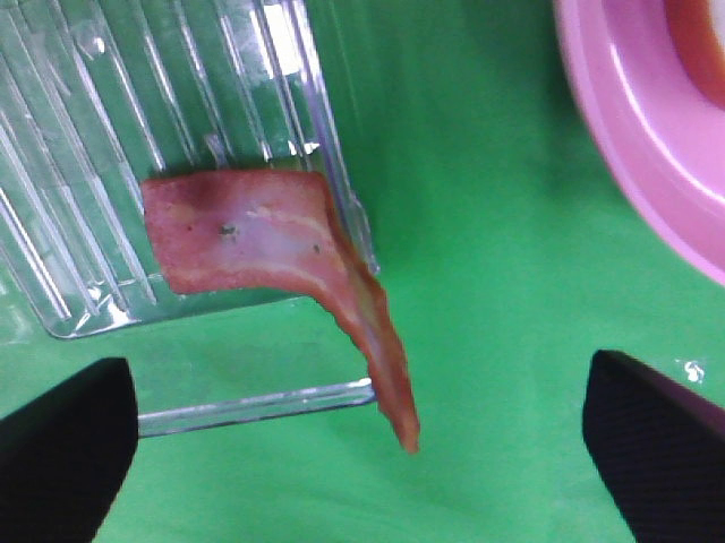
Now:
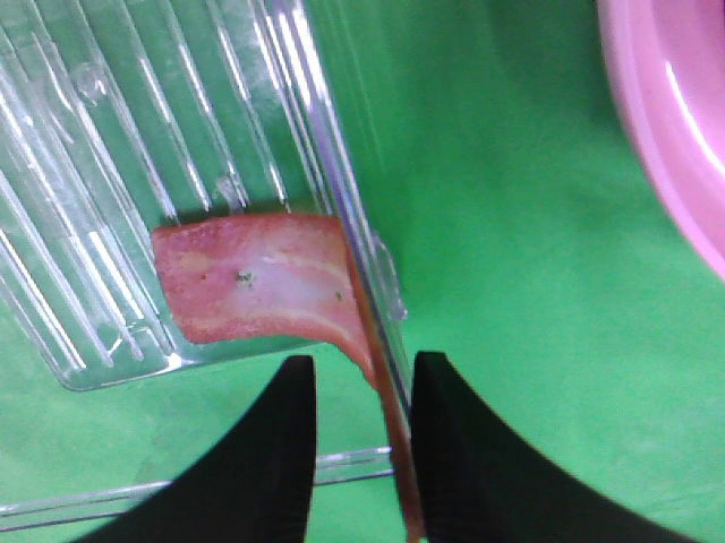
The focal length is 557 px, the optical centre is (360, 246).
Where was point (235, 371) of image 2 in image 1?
[215, 323]
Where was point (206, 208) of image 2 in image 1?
[194, 163]
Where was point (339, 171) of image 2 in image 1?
[320, 132]
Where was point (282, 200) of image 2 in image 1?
[266, 157]
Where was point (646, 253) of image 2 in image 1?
[596, 220]
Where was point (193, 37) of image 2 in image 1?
[188, 0]
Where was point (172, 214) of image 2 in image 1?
[162, 167]
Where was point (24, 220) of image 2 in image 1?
[19, 168]
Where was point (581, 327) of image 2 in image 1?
[537, 288]
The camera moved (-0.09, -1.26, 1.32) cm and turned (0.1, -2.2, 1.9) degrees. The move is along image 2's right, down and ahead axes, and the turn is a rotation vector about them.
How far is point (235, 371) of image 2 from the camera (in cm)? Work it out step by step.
Same point in image 1: (215, 323)
Lens distortion: small
Corrected for the turn = (215, 323) rotated by (-0.1, 2.2, -1.9) degrees = (240, 328)
Disparity in y = 328 − 371 = -43 px
Pixels from centre = 328 − 246 = 82 px
Depth = (focal length × move down − pixels from centre × move ahead) / disparity = (557 × (-1.26) − 82 × 1.32) / (-43) = (-701.82 − 108.24) / (-43) = -810.06 / (-43) = 18.8 cm
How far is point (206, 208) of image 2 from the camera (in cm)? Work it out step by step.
Same point in image 1: (194, 163)
Lens distortion: small
Corrected for the turn = (194, 163) rotated by (-0.1, 2.2, -1.9) degrees = (214, 170)
Disparity in y = 170 − 208 = -38 px
Pixels from centre = 170 − 246 = -76 px
Depth = (focal length × move down − pixels from centre × move ahead) / disparity = (557 × (-1.26) − (-76) × 1.32) / (-38) = (-701.82 − (-100.32)) / (-38) = -601.5 / (-38) = 15.8 cm
